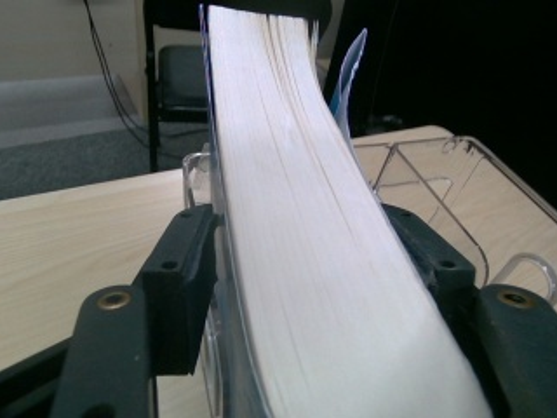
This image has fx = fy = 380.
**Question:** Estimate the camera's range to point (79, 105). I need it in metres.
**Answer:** Around 1.387 metres

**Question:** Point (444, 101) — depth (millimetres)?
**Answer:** Around 1310 millimetres

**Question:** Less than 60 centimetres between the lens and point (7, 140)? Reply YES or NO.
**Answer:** NO

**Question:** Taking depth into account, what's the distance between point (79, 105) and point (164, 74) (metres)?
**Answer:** Around 0.509 metres

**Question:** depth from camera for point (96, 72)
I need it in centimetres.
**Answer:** Around 130.2 centimetres

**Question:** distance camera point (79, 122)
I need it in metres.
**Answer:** Around 1.435 metres

